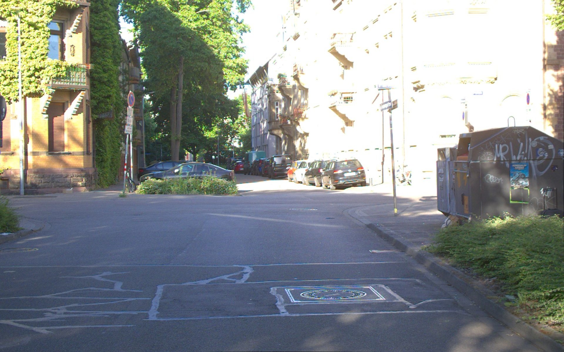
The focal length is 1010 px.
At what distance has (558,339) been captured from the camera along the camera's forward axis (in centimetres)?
784

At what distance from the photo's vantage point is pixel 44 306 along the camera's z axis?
1050 centimetres

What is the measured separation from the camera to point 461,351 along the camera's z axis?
7.97 meters

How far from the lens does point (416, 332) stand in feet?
29.0

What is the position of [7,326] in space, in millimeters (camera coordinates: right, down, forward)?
(-2554, 1429, 9415)

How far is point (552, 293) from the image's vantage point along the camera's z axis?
8.83 meters

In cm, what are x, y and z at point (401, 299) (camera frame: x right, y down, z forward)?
(131, 135, 1083)

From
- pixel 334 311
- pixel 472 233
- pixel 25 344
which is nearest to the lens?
pixel 25 344

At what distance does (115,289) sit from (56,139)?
30.3 meters

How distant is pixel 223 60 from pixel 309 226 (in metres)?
42.6

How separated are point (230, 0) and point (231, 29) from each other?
3941mm

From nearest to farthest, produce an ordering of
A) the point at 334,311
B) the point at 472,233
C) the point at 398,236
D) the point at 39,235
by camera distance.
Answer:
the point at 334,311 < the point at 472,233 < the point at 398,236 < the point at 39,235

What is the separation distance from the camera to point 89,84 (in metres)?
41.4

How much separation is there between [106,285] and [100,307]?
194 cm

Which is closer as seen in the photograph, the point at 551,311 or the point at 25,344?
the point at 25,344

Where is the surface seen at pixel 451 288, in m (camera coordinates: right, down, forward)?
(1.97, 1.33, 11.58)

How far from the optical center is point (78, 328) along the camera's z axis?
29.9ft

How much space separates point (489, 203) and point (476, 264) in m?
3.33

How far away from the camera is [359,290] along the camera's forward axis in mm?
11454

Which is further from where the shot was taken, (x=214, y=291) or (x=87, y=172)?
(x=87, y=172)

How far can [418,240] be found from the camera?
16570 mm

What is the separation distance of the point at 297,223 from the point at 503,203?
7316mm

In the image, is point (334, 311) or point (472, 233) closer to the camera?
point (334, 311)
